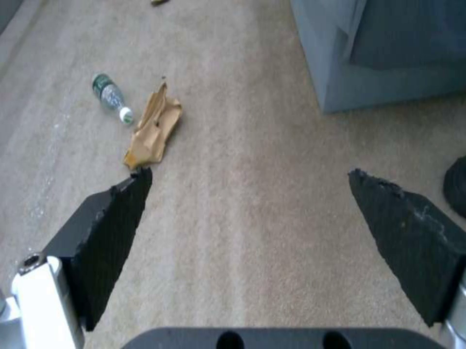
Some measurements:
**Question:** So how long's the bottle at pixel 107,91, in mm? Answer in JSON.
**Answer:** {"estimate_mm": 160}

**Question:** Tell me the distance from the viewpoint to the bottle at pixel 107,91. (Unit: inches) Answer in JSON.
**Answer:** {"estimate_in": 25.7}

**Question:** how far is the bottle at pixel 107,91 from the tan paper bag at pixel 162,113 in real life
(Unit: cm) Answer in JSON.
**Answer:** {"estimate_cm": 19.1}

